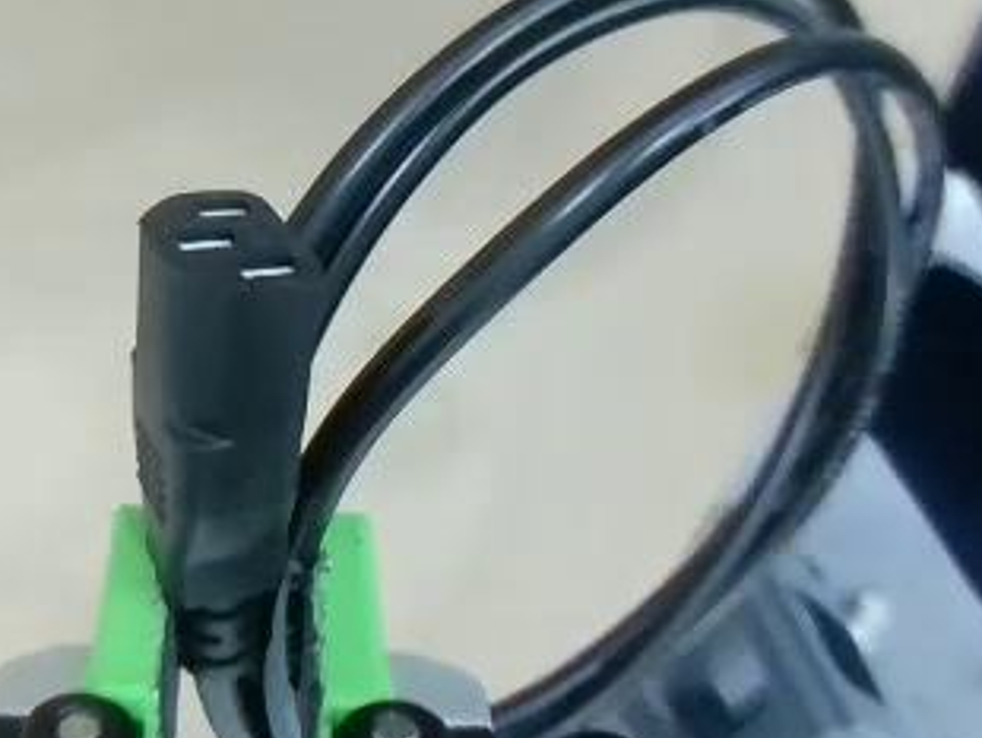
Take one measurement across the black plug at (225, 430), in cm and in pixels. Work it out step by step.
Physical size ≈ 1.8 cm
Opposite edges: (137, 426), (301, 434)
Apparent size = √((301 − 137)² + (434 − 426)²) = 164 px
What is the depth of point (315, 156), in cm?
32.0
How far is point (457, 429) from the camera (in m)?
0.371
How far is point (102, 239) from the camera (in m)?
0.320
